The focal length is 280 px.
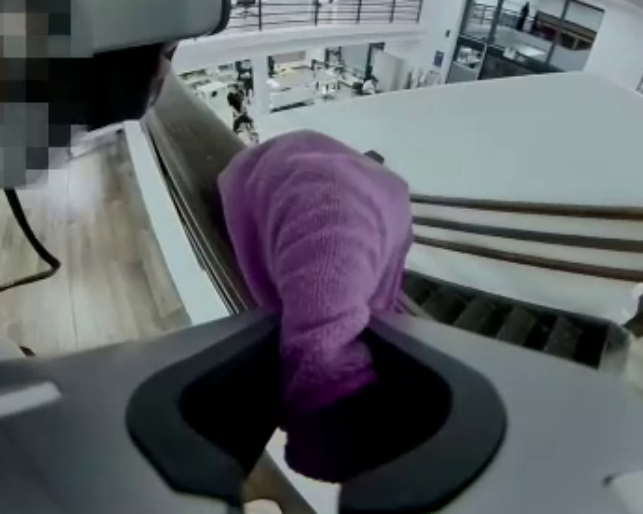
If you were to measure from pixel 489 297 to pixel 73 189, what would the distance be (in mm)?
2828

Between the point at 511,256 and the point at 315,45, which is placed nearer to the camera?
the point at 511,256

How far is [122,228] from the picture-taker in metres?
1.391

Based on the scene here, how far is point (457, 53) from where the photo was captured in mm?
5623

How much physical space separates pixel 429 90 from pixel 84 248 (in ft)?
7.178

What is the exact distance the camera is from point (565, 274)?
1274mm

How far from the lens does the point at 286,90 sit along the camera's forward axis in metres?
5.431

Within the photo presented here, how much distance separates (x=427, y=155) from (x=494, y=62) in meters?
6.359

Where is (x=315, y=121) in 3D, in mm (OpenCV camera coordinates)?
(-58, -1279, 2457)

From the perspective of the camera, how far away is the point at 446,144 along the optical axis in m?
1.524

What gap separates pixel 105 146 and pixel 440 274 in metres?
2.832

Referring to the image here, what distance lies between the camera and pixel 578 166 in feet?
3.258

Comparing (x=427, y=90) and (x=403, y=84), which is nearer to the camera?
(x=427, y=90)

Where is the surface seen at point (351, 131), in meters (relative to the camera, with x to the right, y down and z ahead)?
(0.251, -1.030, 2.144)

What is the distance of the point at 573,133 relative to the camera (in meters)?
0.937

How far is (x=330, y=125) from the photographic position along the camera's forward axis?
2.310 m
